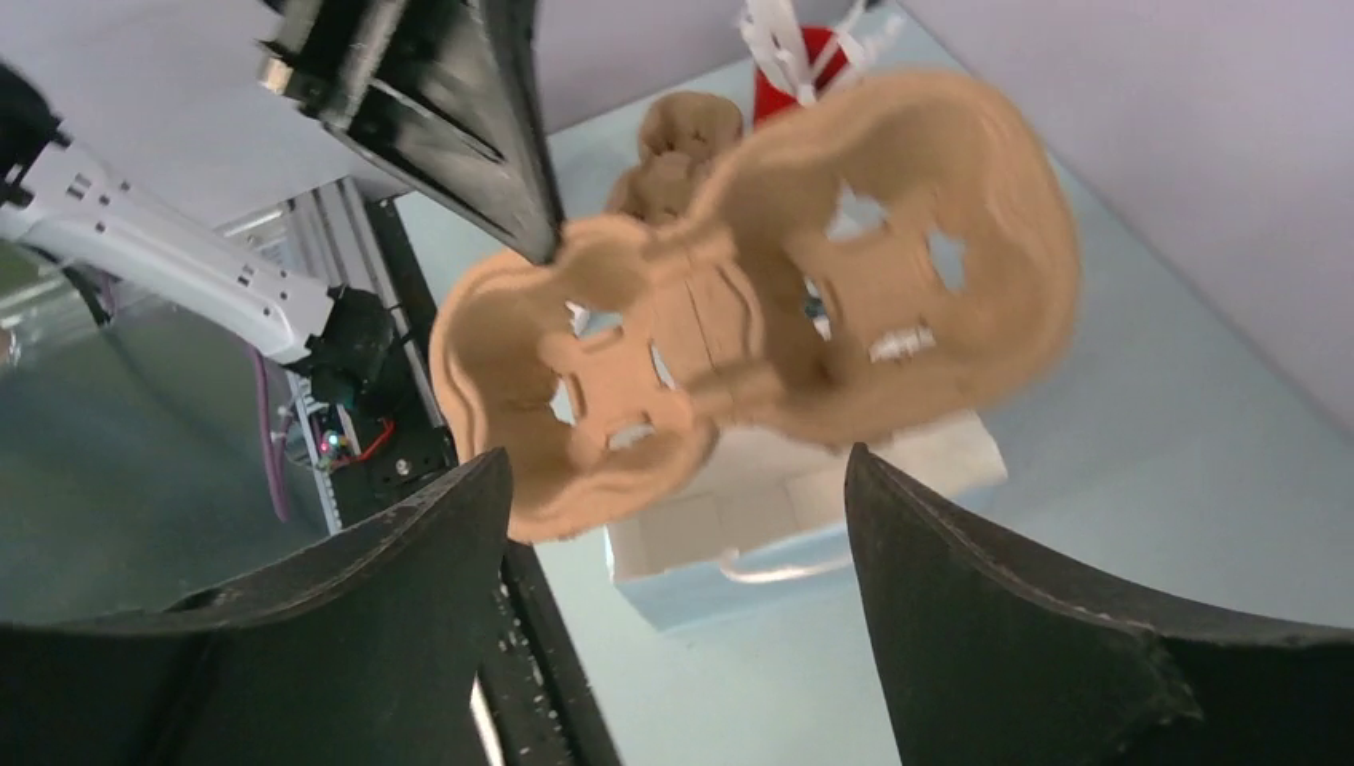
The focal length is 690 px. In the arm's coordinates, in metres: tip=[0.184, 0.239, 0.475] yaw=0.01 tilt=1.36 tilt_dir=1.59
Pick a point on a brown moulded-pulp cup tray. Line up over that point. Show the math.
Brown moulded-pulp cup tray: at (914, 139)
Where the gripper would land: (711, 660)
Error right in the picture ≈ 0.073 m
Error up in the picture ≈ 0.112 m
Picture right, in the arm's axes = (cos(yaw), sin(yaw)) = (cos(0.01), sin(0.01)) = (1.000, 0.010)
Picture up, in the arm's axes = (-sin(yaw), cos(yaw)) = (-0.010, 1.000)
Move = error right * picture right + error up * picture up = 0.073 * (1.000, 0.010) + 0.112 * (-0.010, 1.000) = (0.072, 0.113) m
New position = tip + move = (0.184, 0.239) + (0.072, 0.113) = (0.256, 0.352) m
Length of the move = sqrt(0.072^2 + 0.113^2) = 0.134 m
Lined up to begin with (within 0.02 m)? 0.134 >= 0.02, so no
